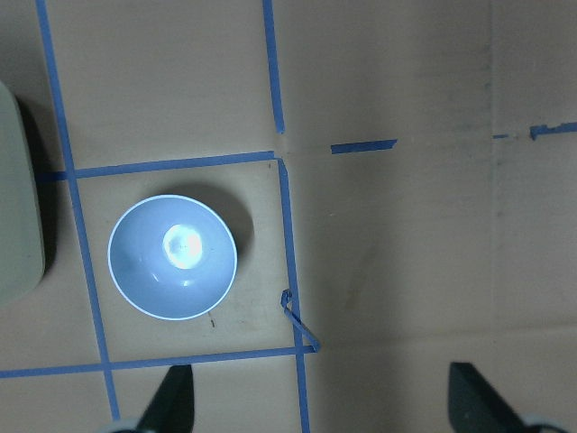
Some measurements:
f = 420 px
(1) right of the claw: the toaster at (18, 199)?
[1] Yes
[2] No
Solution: [2] No
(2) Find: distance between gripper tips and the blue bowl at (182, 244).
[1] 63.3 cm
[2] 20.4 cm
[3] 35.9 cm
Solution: [3] 35.9 cm
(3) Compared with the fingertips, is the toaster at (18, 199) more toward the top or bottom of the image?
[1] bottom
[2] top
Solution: [2] top
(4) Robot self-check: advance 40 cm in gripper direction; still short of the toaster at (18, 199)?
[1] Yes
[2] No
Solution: [2] No
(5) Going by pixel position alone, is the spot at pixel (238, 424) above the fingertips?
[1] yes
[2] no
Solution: [2] no
